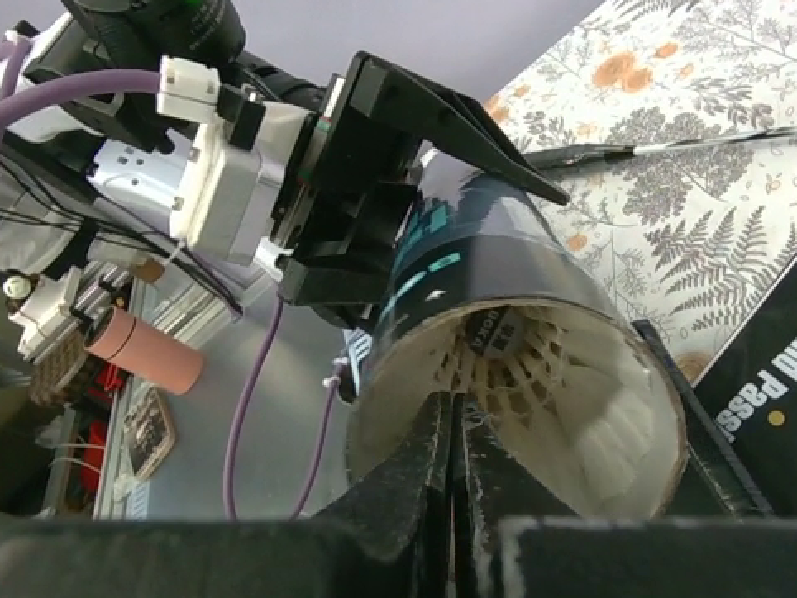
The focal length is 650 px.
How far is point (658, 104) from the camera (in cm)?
58.1
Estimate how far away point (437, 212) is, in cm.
21.9
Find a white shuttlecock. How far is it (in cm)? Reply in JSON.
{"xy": [577, 400], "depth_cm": 16.1}
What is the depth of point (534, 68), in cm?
73.8
